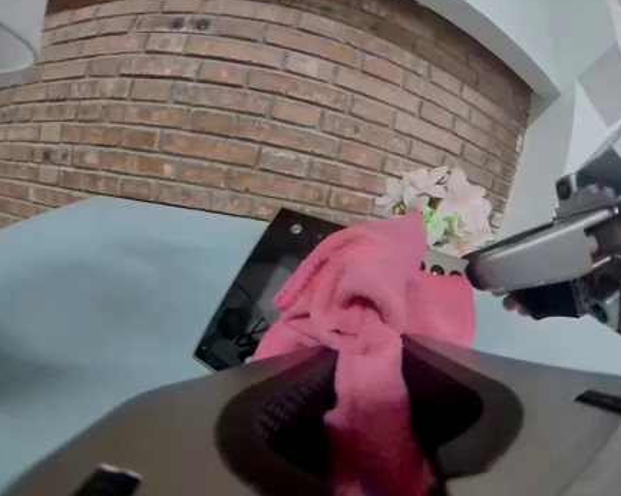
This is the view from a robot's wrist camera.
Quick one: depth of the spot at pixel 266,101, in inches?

16.9 in.

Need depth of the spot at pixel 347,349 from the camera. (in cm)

Its depth is about 8.8 cm.

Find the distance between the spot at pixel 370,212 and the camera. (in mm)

I'd estimate 544 mm.

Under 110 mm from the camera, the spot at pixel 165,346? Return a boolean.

false

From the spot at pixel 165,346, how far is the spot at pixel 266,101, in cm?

I get 48.8 cm.

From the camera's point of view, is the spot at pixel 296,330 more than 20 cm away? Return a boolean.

false

